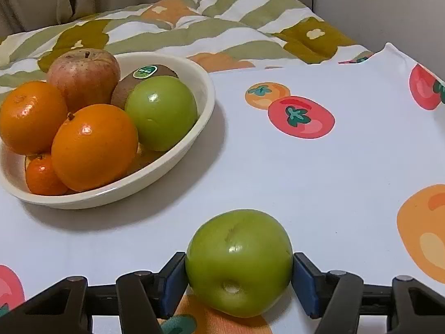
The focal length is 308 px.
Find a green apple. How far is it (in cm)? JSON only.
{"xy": [239, 262], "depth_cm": 11.6}
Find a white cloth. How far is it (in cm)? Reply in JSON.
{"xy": [335, 189], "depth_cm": 21.3}
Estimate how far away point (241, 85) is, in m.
0.30
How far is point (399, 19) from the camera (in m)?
0.74
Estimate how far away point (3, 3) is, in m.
0.81
